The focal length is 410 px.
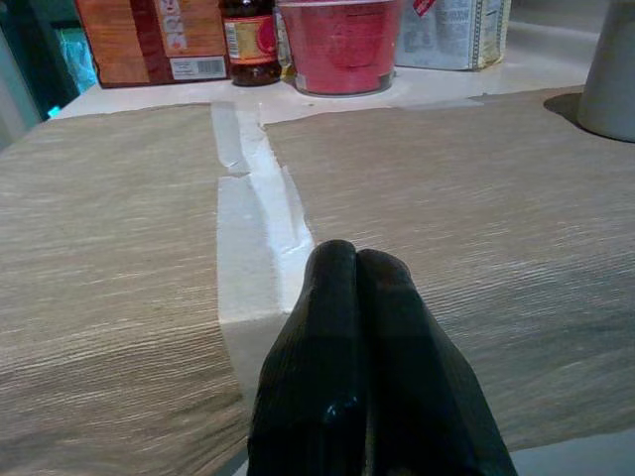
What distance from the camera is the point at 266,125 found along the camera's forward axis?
0.337m

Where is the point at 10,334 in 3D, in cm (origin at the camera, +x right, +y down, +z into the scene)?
(-11.4, 3.6, 14.6)

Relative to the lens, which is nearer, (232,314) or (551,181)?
(232,314)

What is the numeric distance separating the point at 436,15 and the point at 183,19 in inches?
11.41

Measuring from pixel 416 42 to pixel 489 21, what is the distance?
0.270ft

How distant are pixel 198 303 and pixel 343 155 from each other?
0.156 metres

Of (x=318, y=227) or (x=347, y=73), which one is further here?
(x=347, y=73)

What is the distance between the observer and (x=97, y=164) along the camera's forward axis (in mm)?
286

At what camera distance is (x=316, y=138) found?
305 mm

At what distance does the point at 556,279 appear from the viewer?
167mm

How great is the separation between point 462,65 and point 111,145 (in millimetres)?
382

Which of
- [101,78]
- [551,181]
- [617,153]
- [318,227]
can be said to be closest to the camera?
[318,227]

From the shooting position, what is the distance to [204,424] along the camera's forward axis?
0.167 metres

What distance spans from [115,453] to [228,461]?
54 millimetres

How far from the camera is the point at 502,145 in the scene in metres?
0.271

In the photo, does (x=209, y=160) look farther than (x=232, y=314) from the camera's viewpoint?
Yes

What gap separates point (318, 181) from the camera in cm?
24.1

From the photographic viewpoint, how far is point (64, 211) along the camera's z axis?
0.741ft

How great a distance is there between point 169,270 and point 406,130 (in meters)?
0.209

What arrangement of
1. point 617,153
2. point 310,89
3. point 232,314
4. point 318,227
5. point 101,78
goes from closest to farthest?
point 232,314, point 318,227, point 617,153, point 310,89, point 101,78

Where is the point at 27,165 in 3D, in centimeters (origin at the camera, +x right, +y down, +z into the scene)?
(-21.3, -5.2, 29.0)

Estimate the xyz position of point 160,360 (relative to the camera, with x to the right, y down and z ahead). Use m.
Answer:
(-0.059, 0.045, 0.146)

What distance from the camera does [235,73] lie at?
470mm
